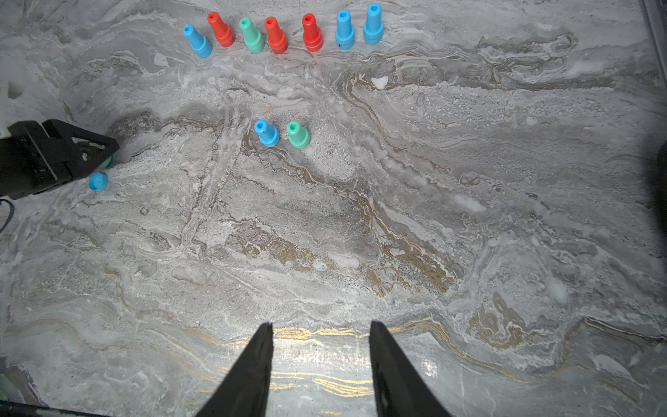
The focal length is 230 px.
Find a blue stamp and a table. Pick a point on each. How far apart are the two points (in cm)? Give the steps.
Blue stamp: at (267, 132), depth: about 29.4 cm
Table: at (433, 235), depth: about 26.6 cm
Gap across the image: about 22.8 cm
Depth gap = 29.4 - 26.6 = 2.8 cm
Straight-line distance = sqrt(gap across the image^2 + depth gap^2) = sqrt(22.8^2 + 2.8^2) = 23.0 cm
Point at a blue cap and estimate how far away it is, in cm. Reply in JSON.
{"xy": [98, 181], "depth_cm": 35.6}
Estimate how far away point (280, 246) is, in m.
0.295
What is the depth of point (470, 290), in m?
0.250
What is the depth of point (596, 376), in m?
0.220
